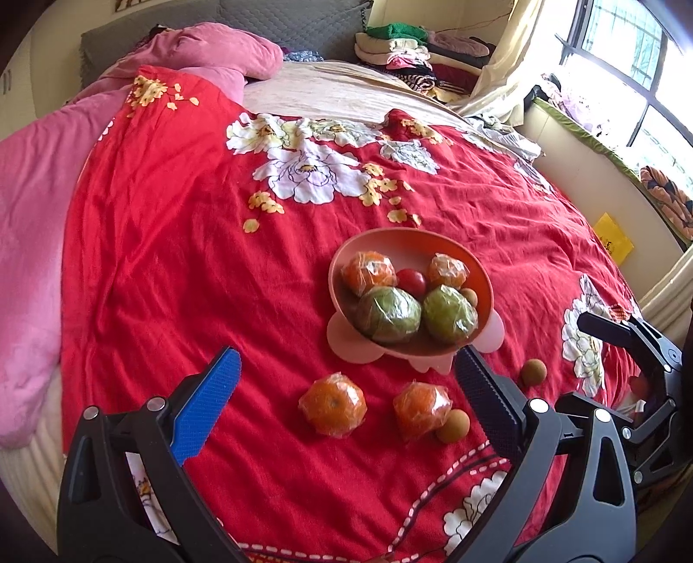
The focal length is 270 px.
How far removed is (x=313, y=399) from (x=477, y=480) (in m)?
0.14

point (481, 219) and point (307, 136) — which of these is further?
point (307, 136)

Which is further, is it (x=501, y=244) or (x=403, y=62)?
(x=403, y=62)

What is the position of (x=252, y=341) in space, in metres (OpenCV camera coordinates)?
(-0.070, 0.049, 0.188)

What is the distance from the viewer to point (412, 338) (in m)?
0.21

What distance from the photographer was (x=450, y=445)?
6.32 inches

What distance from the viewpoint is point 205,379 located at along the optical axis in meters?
0.08

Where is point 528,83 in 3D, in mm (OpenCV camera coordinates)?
(1207, -1280, 1091)

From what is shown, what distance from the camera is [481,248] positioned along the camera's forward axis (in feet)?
0.95

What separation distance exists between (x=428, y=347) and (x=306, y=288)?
0.366ft

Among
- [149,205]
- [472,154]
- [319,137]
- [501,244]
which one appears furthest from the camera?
[472,154]

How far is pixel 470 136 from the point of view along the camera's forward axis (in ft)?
1.82

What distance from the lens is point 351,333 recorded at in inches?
7.78

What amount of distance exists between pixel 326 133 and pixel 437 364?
0.41 meters

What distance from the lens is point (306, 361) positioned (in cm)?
18.6

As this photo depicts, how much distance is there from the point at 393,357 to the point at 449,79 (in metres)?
1.88

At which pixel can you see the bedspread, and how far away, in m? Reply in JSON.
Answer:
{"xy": [216, 289], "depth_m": 0.205}

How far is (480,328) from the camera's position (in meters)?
0.21
